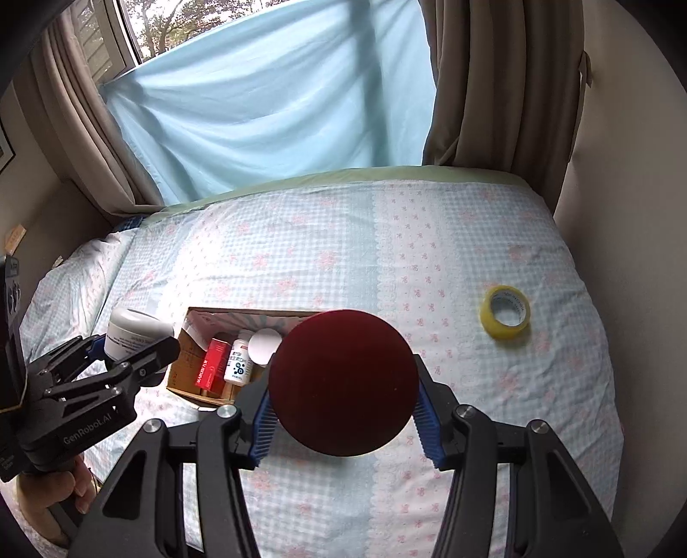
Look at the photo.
Question: Does the surface at (x=463, y=173) or the surface at (x=471, y=349) sit farther from the camera?
Answer: the surface at (x=463, y=173)

Question: between the surface at (x=377, y=239) and the surface at (x=229, y=110) which is further from camera
Answer: the surface at (x=229, y=110)

Question: Identify the one closer to the camera: the surface at (x=142, y=303) or the surface at (x=218, y=111).
Answer: the surface at (x=142, y=303)

Question: Give me the range from the camera to the surface at (x=207, y=253). In m, please. No need to be exact.
Answer: 0.67 m

Question: Please compute the straight-line distance between the surface at (x=218, y=111) and the surface at (x=471, y=349). In m, please. No need to be exact.
Answer: 1.10 m

Question: what's the real distance the surface at (x=207, y=253) to the surface at (x=229, y=110)
In m, please. No need to be exact.
Answer: 0.57 m

